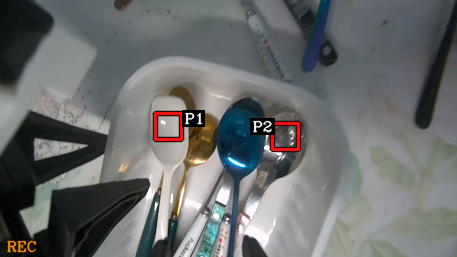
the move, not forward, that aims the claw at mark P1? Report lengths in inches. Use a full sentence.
Depth aside, aligning with mark P1 needs a move of 1.0 inches to the left and 0.2 inches up.

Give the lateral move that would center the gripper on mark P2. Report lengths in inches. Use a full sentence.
Measured sideways from the fingers, the position of mark P2 is 2.9 inches to the right.

